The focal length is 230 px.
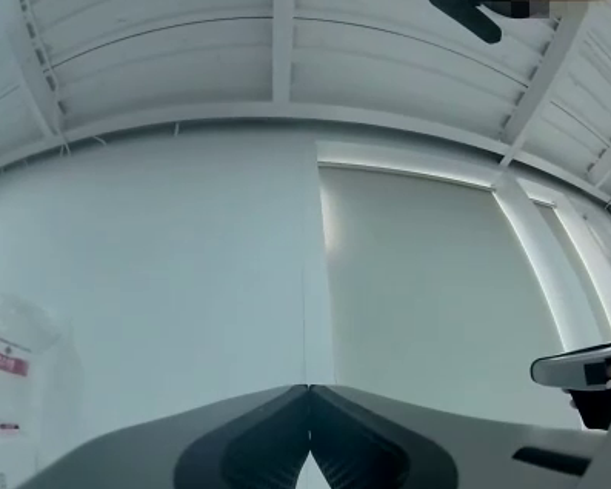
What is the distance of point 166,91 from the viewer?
4.633 feet

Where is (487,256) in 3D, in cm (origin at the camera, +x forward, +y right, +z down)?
(125.6, 116.7, 5.1)

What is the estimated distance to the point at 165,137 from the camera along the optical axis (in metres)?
1.489

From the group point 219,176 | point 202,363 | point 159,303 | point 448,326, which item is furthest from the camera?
point 219,176

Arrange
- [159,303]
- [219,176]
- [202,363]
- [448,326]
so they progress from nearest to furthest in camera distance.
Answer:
[202,363], [159,303], [448,326], [219,176]

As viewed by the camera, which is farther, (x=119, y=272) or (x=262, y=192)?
(x=262, y=192)

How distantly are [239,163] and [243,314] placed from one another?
901 mm

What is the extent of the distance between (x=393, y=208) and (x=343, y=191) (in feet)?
1.091

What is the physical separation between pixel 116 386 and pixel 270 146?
143.4cm

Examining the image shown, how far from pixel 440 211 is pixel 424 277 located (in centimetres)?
62.2

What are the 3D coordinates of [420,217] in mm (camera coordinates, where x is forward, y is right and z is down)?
(1397, 739, -184)

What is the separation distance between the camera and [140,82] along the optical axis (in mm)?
1322

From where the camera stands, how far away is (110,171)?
1.244 m

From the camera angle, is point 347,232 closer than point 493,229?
Yes

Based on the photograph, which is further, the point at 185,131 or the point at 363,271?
the point at 185,131

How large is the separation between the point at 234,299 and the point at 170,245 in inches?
15.67

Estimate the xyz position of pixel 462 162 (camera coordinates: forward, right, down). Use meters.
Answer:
(1.601, 1.237, -0.686)

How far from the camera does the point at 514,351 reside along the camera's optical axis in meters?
0.875

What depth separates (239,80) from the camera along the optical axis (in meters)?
1.429

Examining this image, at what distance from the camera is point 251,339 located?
2.302 feet

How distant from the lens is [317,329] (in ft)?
2.409

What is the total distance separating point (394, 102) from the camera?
156.8 cm

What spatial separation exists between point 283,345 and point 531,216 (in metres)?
2.122
